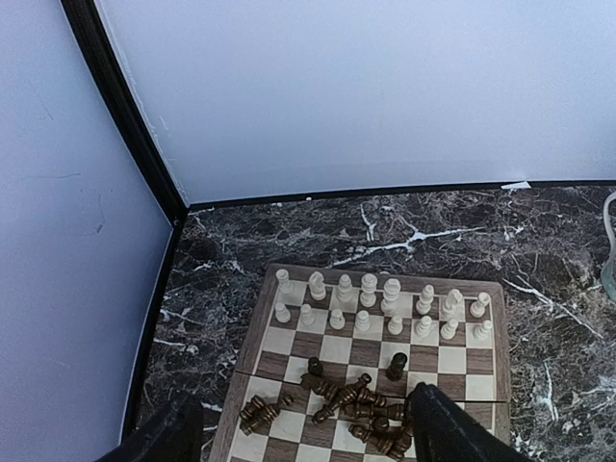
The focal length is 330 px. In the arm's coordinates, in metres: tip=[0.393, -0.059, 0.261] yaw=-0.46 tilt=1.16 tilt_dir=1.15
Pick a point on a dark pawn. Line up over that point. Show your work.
Dark pawn: pixel (395, 372)
Where the gripper would land: (330, 453)
Error right in the picture ≈ 0.065 m
Error up in the picture ≈ 0.070 m
Picture right, in the arm's axes = (cos(yaw), sin(yaw)) = (cos(-0.46), sin(-0.46)) = (0.896, -0.444)
Picture up, in the arm's axes = (-sin(yaw), cos(yaw)) = (0.444, 0.896)
Move = error right × picture right + error up × picture up = 0.065 × (0.896, -0.444) + 0.070 × (0.444, 0.896) = (0.089, 0.034) m
New position = tip + move = (0.393, -0.059) + (0.089, 0.034) = (0.482, -0.025) m
Length of the move = √(0.089² + 0.034²) = 0.095 m
Already lined up (within 0.02 m)? 0.095 ≥ 0.02, so no
